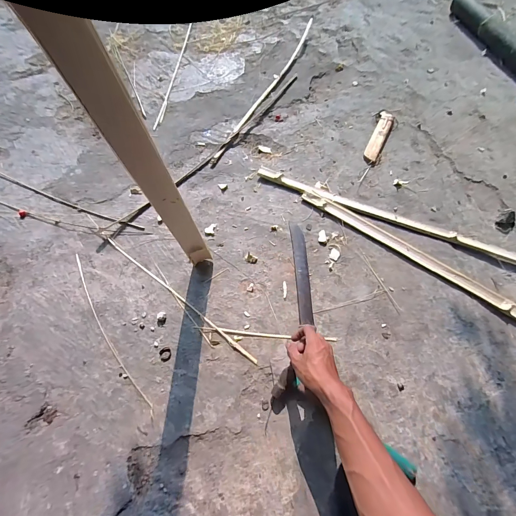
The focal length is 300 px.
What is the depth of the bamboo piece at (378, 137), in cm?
100.3
